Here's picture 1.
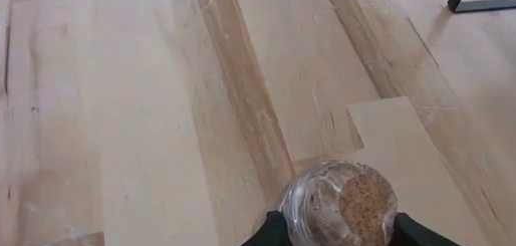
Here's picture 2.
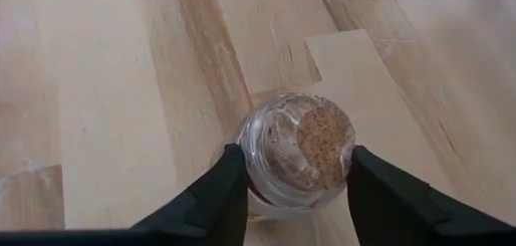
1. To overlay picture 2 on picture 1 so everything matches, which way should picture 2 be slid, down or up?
down
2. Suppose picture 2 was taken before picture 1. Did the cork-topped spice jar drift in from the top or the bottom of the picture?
the top
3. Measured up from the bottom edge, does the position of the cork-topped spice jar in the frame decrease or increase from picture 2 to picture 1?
decrease
